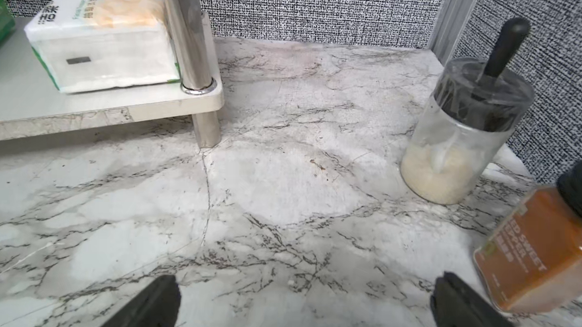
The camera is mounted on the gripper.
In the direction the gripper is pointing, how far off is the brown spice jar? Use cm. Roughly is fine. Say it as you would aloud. four centimetres
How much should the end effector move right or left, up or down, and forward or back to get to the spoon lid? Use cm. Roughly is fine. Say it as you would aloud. twelve centimetres to the right, three centimetres up, eleven centimetres forward
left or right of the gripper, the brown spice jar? right
